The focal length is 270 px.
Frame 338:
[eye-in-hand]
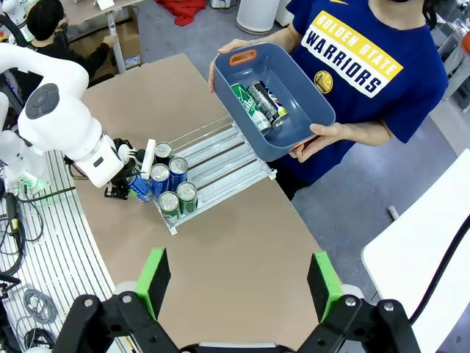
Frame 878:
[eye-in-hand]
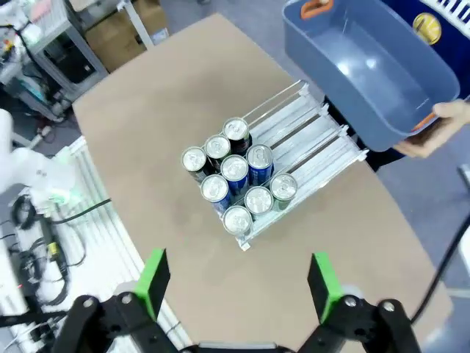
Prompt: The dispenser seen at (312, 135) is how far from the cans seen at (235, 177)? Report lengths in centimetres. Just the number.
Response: 27.1

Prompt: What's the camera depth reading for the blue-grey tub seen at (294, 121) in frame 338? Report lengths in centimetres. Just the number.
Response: 63.6

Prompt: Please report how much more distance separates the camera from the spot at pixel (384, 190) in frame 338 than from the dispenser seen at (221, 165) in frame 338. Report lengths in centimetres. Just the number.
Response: 111.6

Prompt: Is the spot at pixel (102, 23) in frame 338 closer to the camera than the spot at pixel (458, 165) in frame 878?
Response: no

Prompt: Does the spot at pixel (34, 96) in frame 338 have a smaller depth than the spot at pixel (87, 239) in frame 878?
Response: yes

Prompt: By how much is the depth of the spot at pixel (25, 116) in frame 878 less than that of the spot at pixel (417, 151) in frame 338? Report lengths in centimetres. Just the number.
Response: 44.3

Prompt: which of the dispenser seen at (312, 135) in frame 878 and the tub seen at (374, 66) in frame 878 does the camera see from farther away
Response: dispenser

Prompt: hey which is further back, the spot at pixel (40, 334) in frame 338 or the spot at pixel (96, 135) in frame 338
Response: spot at pixel (40, 334) in frame 338

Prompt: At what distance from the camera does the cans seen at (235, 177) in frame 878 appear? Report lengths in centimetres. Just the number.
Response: 48.5

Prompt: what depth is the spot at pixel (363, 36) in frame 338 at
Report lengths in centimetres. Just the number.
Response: 49.1

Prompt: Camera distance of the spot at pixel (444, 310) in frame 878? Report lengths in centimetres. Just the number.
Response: 48.4

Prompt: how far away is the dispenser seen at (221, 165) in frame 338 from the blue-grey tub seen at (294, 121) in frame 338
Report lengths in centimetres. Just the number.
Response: 30.4

